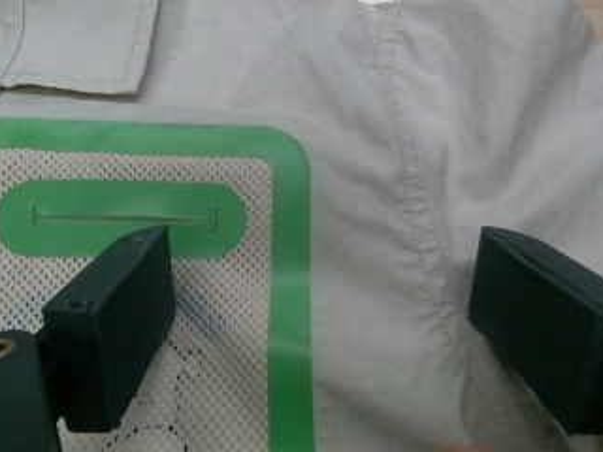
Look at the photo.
The camera sees the point at column 462, row 194 at a depth of 139 millimeters.
The distance between the lens and the point at column 279, row 347 is 107 millimeters.
The z-distance from the camera to the point at column 338, row 370 is 105 millimeters.
The distance of the point at column 32, row 142 from the point at column 338, row 370 is about 120 millimeters.
The point at column 298, row 302 is at a depth of 117 millimeters.
Looking through the camera, the point at column 571, row 225 is about 137 millimeters away.
